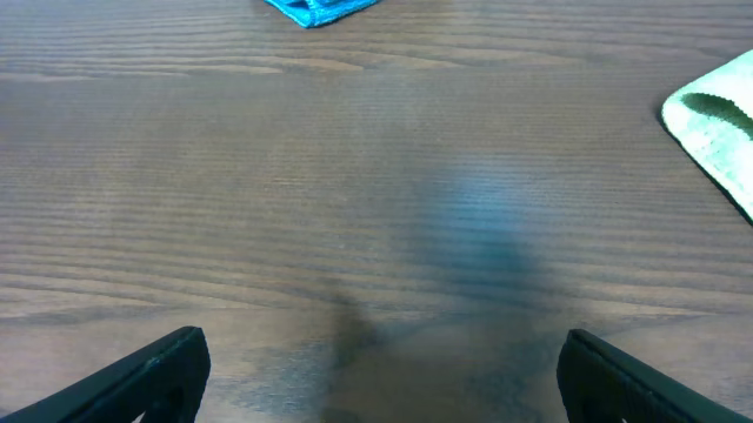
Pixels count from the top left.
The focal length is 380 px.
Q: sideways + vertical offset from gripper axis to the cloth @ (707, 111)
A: right: 195 mm, up: 27 mm
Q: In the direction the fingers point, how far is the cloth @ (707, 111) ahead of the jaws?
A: 158 mm
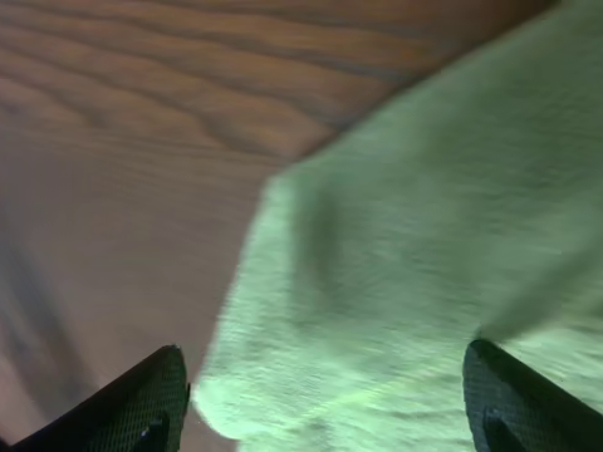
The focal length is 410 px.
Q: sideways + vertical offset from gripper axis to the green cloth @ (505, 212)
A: right: 49 mm, up: 30 mm
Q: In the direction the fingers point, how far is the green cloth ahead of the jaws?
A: 26 mm
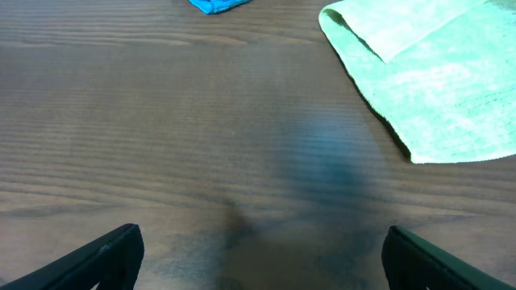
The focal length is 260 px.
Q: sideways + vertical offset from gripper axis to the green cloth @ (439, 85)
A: right: 165 mm, up: 17 mm
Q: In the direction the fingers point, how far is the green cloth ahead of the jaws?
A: 167 mm
